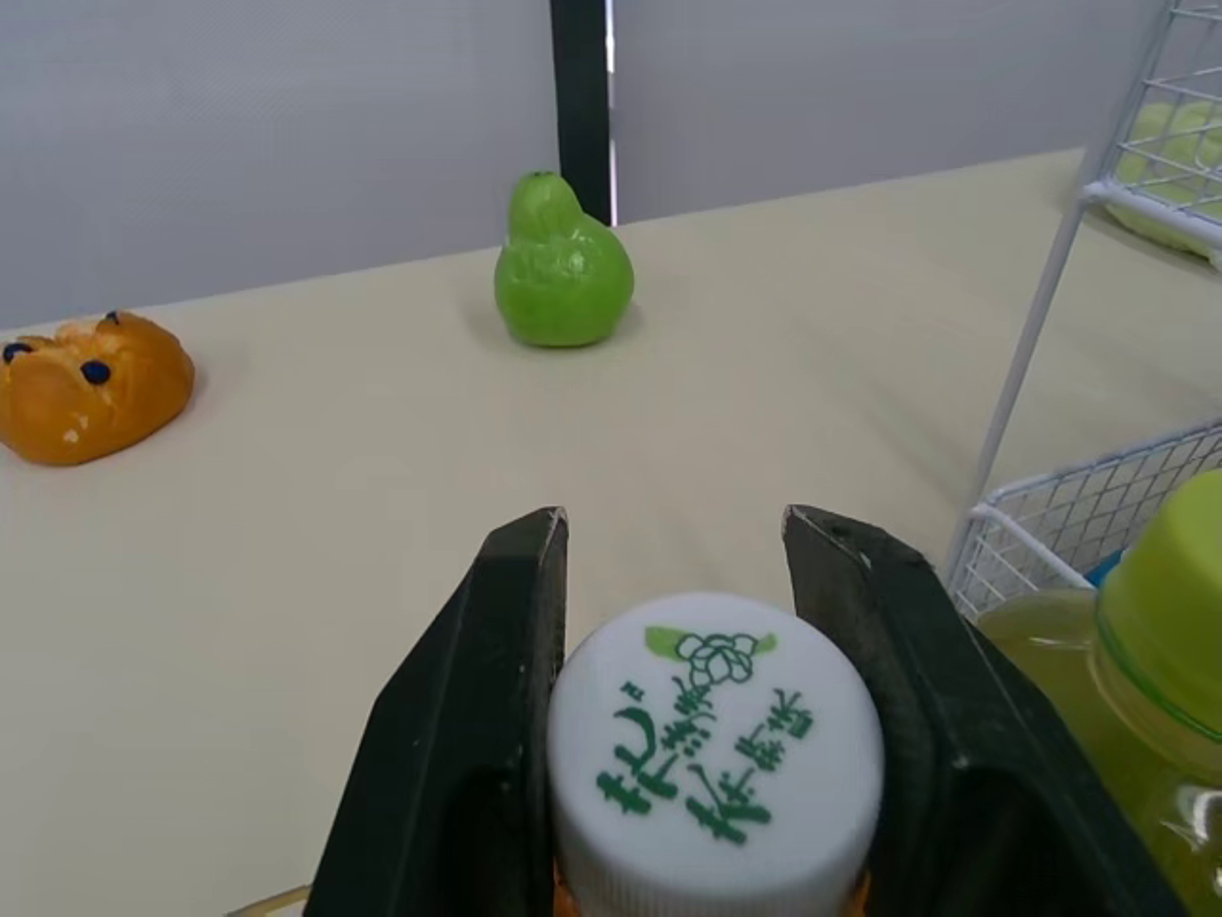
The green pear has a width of 6.9 centimeters.
